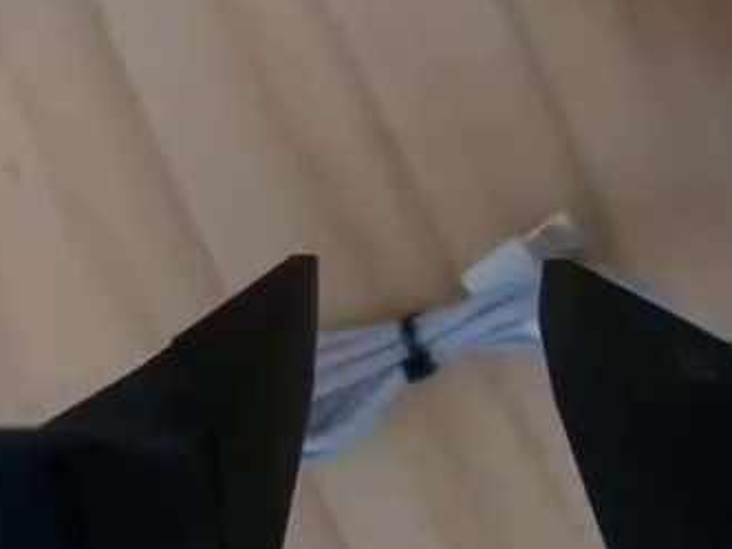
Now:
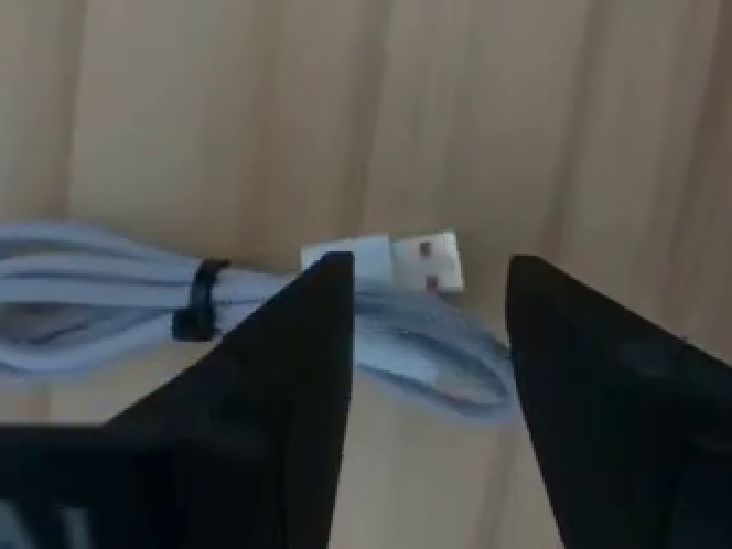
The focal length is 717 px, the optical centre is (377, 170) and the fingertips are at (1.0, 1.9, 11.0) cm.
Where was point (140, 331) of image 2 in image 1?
[382, 391]
